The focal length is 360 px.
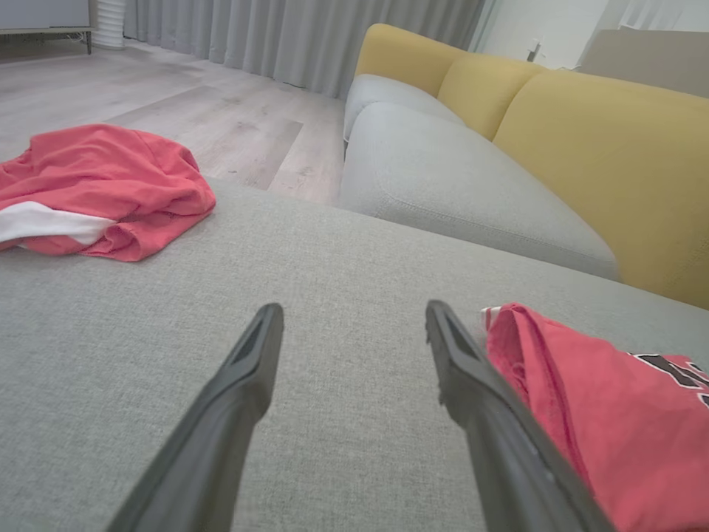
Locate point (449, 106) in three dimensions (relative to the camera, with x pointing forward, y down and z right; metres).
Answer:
(2.320, -1.007, 0.601)

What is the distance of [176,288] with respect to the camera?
25.2 centimetres

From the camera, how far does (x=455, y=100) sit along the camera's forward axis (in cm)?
223.7

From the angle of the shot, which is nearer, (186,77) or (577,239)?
(577,239)

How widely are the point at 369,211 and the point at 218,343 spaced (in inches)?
20.17

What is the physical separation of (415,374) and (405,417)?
1.36 inches

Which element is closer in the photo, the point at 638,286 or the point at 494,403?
the point at 494,403

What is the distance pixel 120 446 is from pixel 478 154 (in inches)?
42.92

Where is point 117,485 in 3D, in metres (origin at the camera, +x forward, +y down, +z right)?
(0.150, 0.097, -0.105)

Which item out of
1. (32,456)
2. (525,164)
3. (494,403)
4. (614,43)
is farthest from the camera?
(614,43)

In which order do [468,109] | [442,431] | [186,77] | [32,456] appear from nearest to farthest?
[32,456]
[442,431]
[468,109]
[186,77]

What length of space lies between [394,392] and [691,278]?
77.9 centimetres

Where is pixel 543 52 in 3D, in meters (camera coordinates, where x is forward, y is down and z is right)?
(2.012, -1.186, 1.049)

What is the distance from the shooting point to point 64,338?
0.199 metres

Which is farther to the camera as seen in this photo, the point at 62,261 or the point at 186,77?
the point at 186,77

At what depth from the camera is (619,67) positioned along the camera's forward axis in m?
1.389

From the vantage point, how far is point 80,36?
2.519 metres

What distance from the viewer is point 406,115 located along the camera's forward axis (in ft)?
4.289

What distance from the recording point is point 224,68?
3.223m

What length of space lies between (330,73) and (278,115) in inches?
54.93

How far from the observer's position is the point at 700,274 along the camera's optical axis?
2.199 ft

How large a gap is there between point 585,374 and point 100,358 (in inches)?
11.29

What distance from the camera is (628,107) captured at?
2.991 ft
